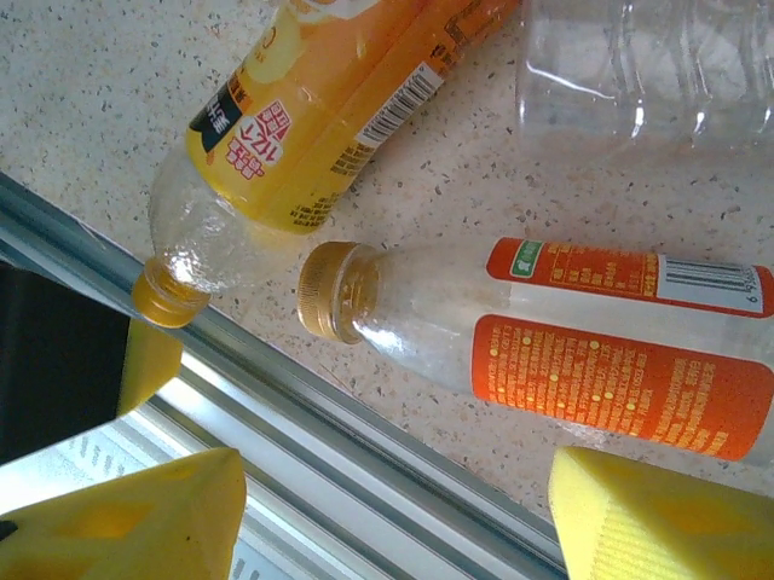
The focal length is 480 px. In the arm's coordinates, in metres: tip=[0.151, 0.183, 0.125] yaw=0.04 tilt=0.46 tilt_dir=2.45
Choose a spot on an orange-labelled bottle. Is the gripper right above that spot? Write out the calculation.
Orange-labelled bottle: at (593, 351)
Where the gripper would land: (462, 373)
Error right in the picture ≈ 0.037 m
Error up in the picture ≈ 0.012 m
Picture right, in the arm's axes = (cos(yaw), sin(yaw)) = (cos(0.04), sin(0.04)) = (0.999, 0.040)
Picture up, in the arm's axes = (-sin(yaw), cos(yaw)) = (-0.040, 0.999)
Move = error right * picture right + error up * picture up = 0.037 * (0.999, 0.040) + 0.012 * (-0.040, 0.999) = (0.036, 0.013) m
Target = tip + move = (0.151, 0.183) + (0.036, 0.013) = (0.187, 0.196) m
Distance to move = sqrt(0.036^2 + 0.013^2) = 0.038 m
Lined up (within 0.02 m)? 0.038 >= 0.02, so no
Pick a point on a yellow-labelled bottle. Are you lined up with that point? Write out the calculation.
Yellow-labelled bottle: at (328, 109)
Where the gripper would land: (462, 373)
Error right in the picture ≈ -0.044 m
Error up in the picture ≈ 0.084 m
Picture right, in the arm's axes = (cos(yaw), sin(yaw)) = (cos(0.04), sin(0.04)) = (0.999, 0.040)
Picture up, in the arm's axes = (-sin(yaw), cos(yaw)) = (-0.040, 0.999)
Move = error right * picture right + error up * picture up = -0.044 * (0.999, 0.040) + 0.084 * (-0.040, 0.999) = (-0.047, 0.082) m
Target = tip + move = (0.151, 0.183) + (-0.047, 0.082) = (0.104, 0.265) m
Distance to move = sqrt((-0.047)^2 + 0.082^2) = 0.095 m
Lined up (within 0.02 m)? 0.095 >= 0.02, so no
